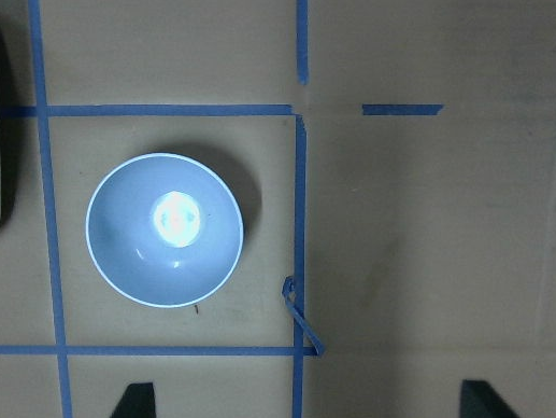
Find the depth of the spot at [80, 307]. A rough figure will do. -> Estimated at 50 centimeters.
Find the depth of the spot at [398, 219]. A rough figure will do. -> Estimated at 48 centimeters.
Find the depth of the spot at [101, 254]. A rough figure will do. -> Estimated at 44 centimeters.
